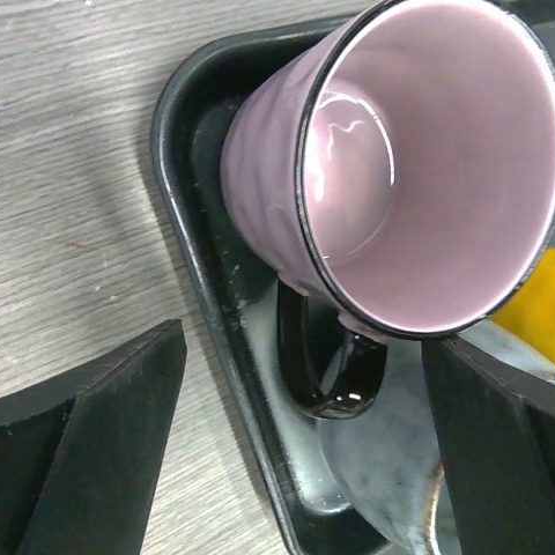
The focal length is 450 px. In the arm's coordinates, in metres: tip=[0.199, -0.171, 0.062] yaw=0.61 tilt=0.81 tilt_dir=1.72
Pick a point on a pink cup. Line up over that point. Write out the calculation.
Pink cup: pixel (394, 167)
Going straight down, the gripper lands at: (255, 300)
Error right in the picture ≈ 0.058 m
Error up in the picture ≈ 0.057 m
Picture right, in the arm's axes = (cos(yaw), sin(yaw)) = (cos(0.61), sin(0.61)) = (0.820, 0.573)
Picture up, in the arm's axes = (-sin(yaw), cos(yaw)) = (-0.573, 0.820)
Move = error right × picture right + error up × picture up = 0.058 × (0.820, 0.573) + 0.057 × (-0.573, 0.820) = (0.015, 0.080) m
New position = tip + move = (0.199, -0.171) + (0.015, 0.080) = (0.214, -0.091) m
Distance to move = √(0.015² + 0.080²) = 0.081 m
Lined up to begin with (within 0.02 m)? 0.081 ≥ 0.02, so no
